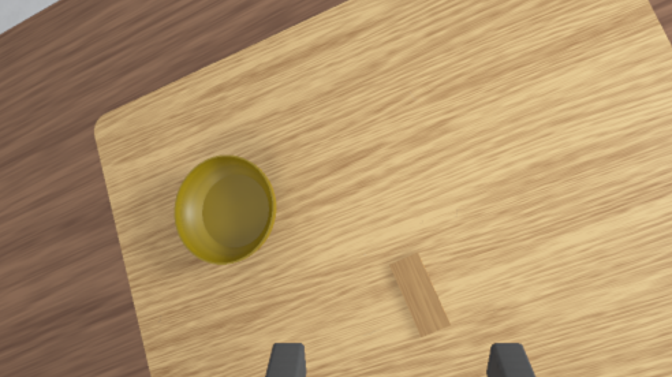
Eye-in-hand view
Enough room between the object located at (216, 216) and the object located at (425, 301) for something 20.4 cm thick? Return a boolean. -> False
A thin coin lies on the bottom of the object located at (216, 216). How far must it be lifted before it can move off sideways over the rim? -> 2.0 cm.
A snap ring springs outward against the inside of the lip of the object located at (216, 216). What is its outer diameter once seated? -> 8.9 cm.
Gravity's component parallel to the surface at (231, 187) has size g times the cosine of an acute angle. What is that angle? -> 90 deg.
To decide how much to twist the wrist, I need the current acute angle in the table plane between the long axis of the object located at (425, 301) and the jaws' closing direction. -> 66 deg.
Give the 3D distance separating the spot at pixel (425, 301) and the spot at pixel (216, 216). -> 19.5 cm.
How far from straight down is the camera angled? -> 17 deg.
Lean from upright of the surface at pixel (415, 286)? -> 90 deg.
